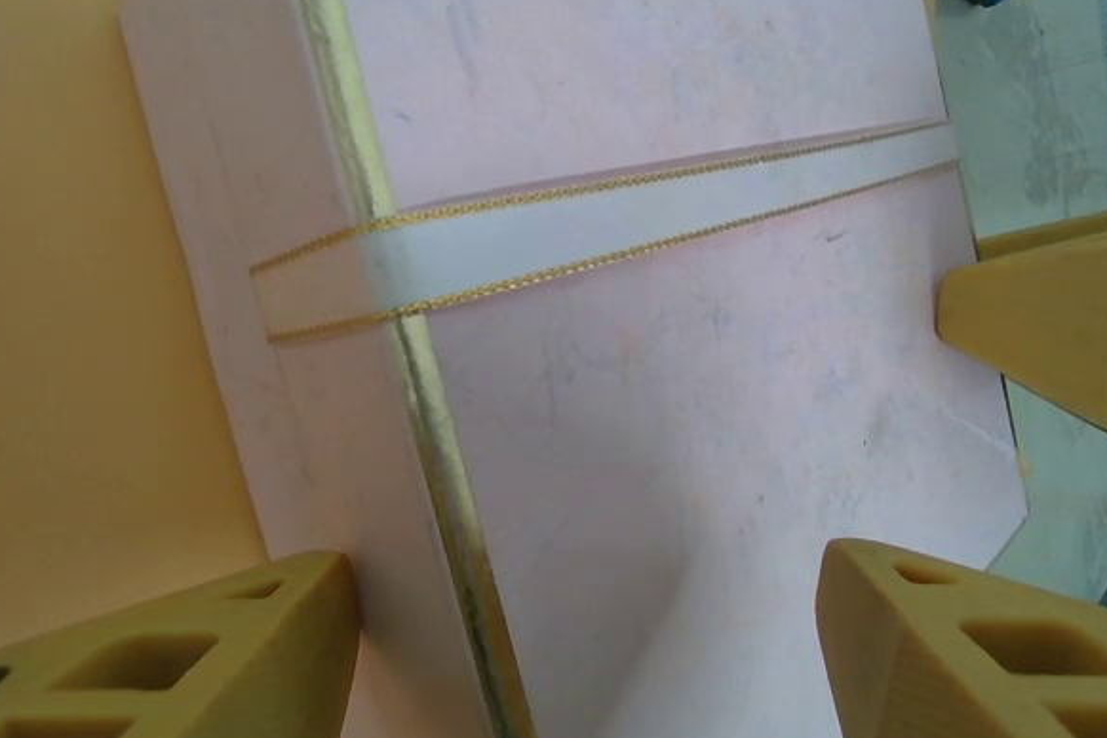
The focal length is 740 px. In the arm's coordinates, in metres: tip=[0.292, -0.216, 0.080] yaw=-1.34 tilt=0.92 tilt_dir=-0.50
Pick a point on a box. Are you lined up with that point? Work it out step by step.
Box: pixel (641, 139)
Spot straight below the gripper: (582, 575)
Gap right in the image ≈ 0.004 m
Gap up in the image ≈ 0.058 m
Image right, in the arm's axes = (cos(yaw), sin(yaw)) = (cos(-1.34), sin(-1.34)) = (0.229, -0.973)
Image up, in the arm's axes = (-sin(yaw), cos(yaw)) = (0.973, 0.229)
Move = gap right × image right + gap up × image up = 0.004 × (0.229, -0.973) + 0.058 × (0.973, 0.229) = (0.057, 0.009) m
New position = tip + move = (0.292, -0.216) + (0.057, 0.009) = (0.349, -0.207) m
Length of the move = √(0.057² + 0.009²) = 0.058 m
Lined up (within 0.02 m)? 0.058 ≥ 0.02, so no
